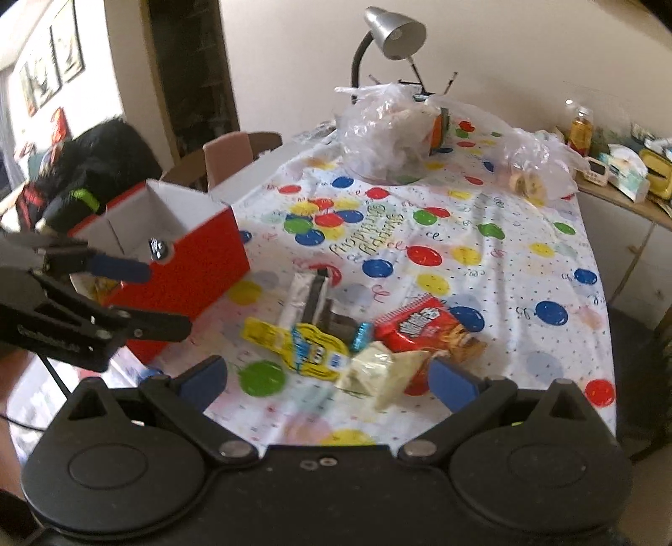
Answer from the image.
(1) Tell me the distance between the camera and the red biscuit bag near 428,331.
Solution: Roughly 11.8 in
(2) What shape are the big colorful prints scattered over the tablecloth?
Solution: Round, like dots or balloons
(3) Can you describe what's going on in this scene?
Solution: Black gripper fingers with blue pads reach toward a long table covered with a white cloth printed with colorful dots. A small pile of snack packets lies on the table near an open red box, with plastic bags and a desk lamp farther back. Chairs, framed pictures and a cluttered side counter are visible around the room.
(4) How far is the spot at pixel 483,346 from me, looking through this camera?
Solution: Roughly 11.6 in
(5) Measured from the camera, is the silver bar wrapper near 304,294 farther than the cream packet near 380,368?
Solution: Yes
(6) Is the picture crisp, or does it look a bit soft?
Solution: A bit soft and grainy
